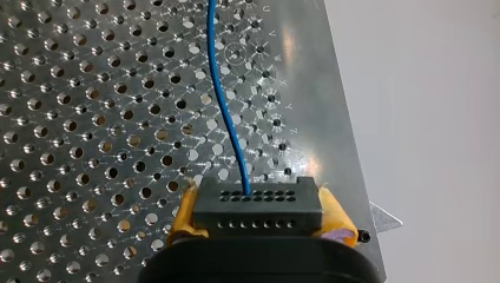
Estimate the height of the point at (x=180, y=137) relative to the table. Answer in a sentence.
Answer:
The point at (x=180, y=137) is 0.0 cm above the table.
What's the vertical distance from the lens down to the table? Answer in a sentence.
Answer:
The lens's height over the table is 27.9 cm.
